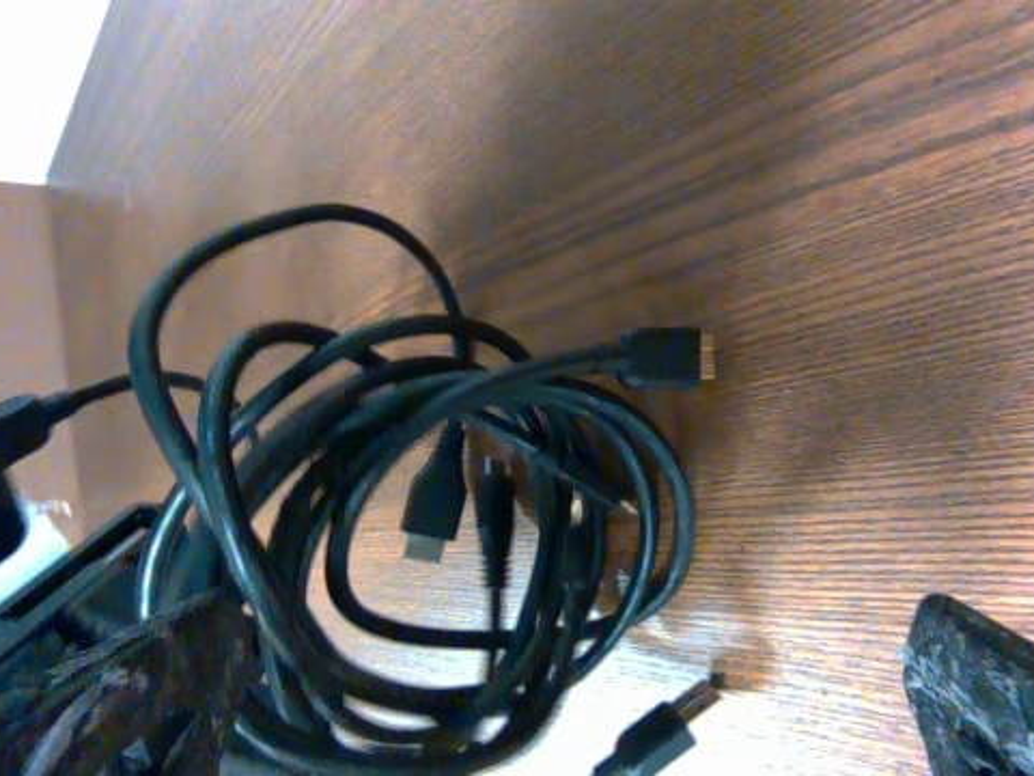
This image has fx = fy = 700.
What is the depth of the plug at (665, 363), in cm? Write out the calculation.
True size ~ 1.5 cm
Edge pixels: (665, 328), (665, 386)
Size in the image = 386 - 328 = 58 px
Depth = focal length * true size / size in the image = 700 * 1.5 / 58 = 18.1 cm
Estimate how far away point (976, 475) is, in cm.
14.7
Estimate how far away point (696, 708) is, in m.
0.20
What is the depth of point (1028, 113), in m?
0.14
